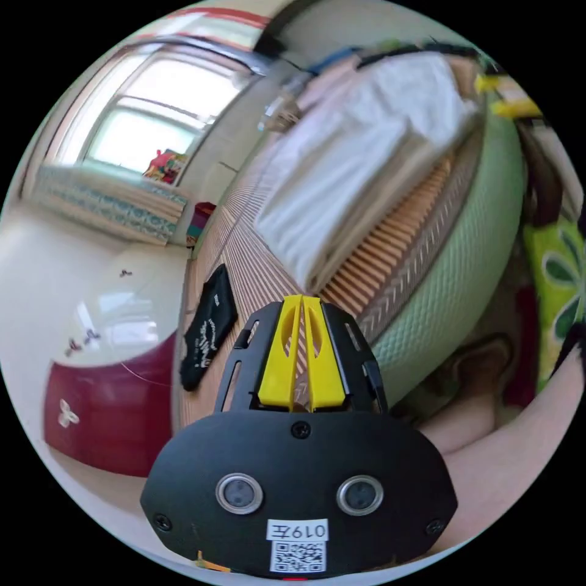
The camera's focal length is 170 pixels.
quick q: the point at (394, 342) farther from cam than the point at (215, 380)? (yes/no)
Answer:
No.
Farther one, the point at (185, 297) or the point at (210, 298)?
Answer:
The point at (185, 297).
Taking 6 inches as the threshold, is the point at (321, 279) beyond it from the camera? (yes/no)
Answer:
Yes.
